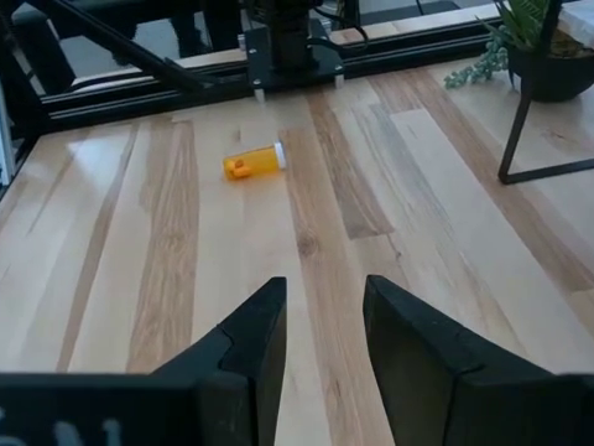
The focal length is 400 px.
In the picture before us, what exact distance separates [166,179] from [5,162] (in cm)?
21.1

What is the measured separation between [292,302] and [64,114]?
0.46 metres

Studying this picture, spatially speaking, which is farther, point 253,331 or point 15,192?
point 15,192

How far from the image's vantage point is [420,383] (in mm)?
70

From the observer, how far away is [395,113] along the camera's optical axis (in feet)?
1.56

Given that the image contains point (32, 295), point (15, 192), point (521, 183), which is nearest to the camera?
point (32, 295)

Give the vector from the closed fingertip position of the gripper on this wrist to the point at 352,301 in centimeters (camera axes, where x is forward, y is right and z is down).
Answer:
(18.9, 3.3, 3.9)

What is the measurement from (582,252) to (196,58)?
1.977 feet

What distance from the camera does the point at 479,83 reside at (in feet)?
1.65

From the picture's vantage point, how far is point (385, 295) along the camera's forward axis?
3.56 inches

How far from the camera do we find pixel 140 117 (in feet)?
1.80

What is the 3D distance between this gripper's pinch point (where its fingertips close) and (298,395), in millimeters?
169

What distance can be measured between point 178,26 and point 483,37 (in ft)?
2.05

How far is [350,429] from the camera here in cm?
23.4

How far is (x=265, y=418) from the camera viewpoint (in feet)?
0.23

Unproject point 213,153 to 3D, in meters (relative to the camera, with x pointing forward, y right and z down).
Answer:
(0.463, -0.097, -0.081)

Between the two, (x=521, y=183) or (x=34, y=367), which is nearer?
(x=34, y=367)

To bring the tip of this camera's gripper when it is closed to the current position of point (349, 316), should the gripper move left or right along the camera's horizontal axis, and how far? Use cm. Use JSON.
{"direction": "right", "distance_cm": 3.0}

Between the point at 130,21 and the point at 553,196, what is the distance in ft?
2.72

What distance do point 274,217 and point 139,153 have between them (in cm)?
21.8

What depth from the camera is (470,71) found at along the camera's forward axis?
508 millimetres

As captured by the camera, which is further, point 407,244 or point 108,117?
point 108,117

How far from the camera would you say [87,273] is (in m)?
0.35

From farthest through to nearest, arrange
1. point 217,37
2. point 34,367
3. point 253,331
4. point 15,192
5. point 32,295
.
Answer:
point 217,37, point 15,192, point 32,295, point 34,367, point 253,331

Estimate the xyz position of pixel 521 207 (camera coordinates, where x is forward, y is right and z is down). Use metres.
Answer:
(0.345, 0.192, -0.013)

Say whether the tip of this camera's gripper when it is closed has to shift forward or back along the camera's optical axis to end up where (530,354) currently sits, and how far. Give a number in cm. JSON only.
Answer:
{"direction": "forward", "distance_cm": 14.5}

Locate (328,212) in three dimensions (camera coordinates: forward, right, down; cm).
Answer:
(36.9, 2.9, -1.0)
